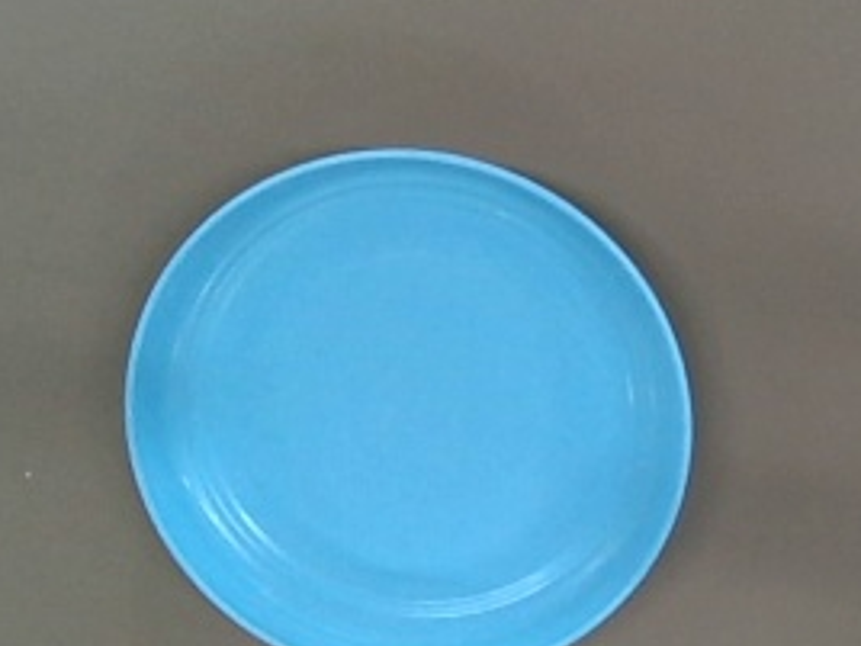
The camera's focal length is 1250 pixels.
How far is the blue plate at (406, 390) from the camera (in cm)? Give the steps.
Real size ≈ 20.0 cm
Edges: (126, 417), (689, 417)
Size in the image = 689 − 126 = 563 px
Distance = focal length × real size / size in the image = 1250 × 20.0 / 563 = 44.4 cm
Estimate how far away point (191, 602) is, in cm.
48.1
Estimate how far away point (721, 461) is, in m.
0.460
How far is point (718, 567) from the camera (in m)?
0.472
